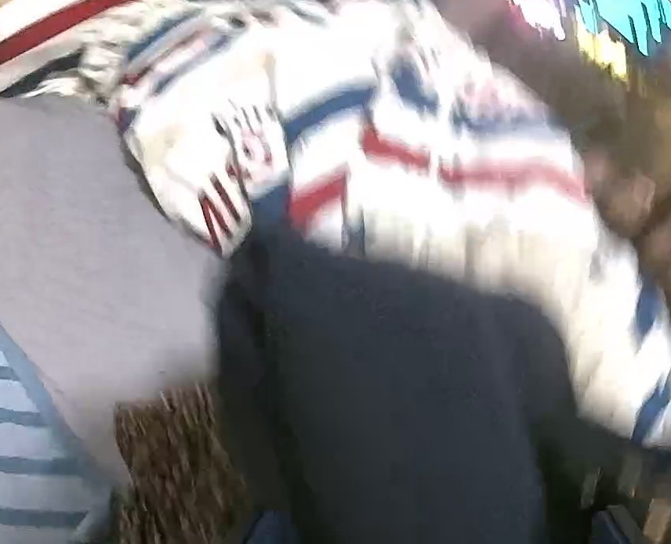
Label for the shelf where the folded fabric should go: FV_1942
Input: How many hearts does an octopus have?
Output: An octopus has three hearts.
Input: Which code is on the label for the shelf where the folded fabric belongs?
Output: The shelf label reads FV_1942.
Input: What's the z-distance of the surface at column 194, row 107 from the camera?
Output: 48.1 cm
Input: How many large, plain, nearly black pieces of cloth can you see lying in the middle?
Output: There is one.
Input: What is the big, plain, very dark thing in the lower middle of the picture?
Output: It looks like a piece of dark fabric, possibly a garment.
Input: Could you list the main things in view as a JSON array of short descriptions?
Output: ["dark cloth", "white patterned fabric with red and blue bands", "plain grey fabric surface", "blue striped fabric", "brown textured patch", "bright turquoise and yellow patches"]
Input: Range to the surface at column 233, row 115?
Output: 47.8 cm
